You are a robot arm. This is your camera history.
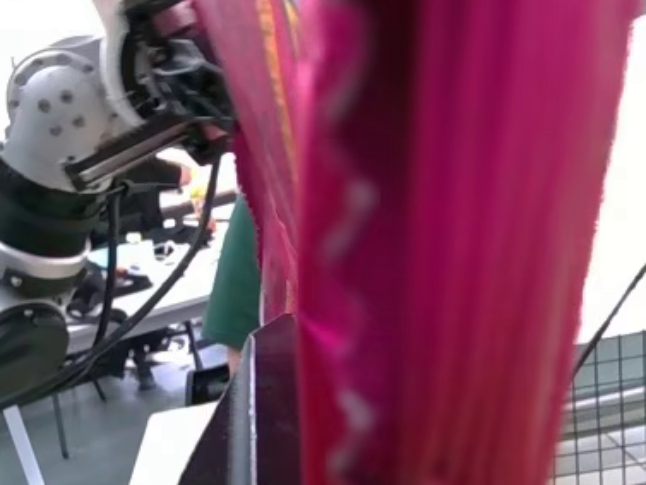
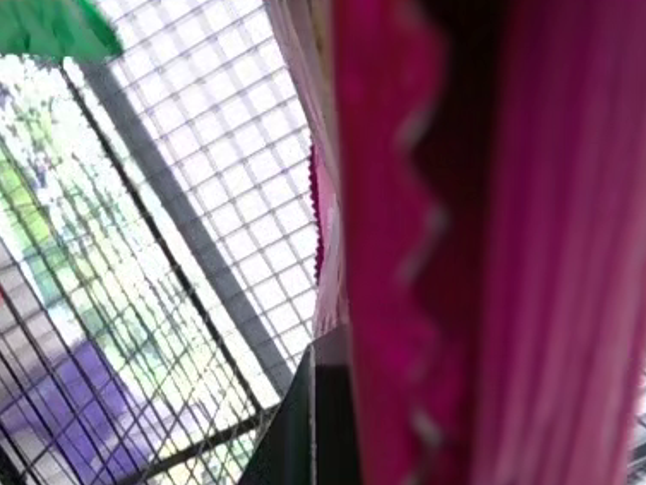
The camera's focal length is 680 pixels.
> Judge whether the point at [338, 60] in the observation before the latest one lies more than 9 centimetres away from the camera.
Nope.
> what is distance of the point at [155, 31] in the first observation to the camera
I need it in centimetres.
23.9 centimetres.
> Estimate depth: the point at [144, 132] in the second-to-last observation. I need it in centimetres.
25.0 centimetres.
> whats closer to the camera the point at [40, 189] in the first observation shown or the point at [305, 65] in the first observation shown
The point at [305, 65] in the first observation shown.
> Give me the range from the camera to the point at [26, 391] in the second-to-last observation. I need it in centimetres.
34.2 centimetres.
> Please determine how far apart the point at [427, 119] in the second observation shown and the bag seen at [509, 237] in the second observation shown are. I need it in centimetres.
0.9 centimetres.
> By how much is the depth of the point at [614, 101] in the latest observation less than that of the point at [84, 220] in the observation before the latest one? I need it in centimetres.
29.4 centimetres.
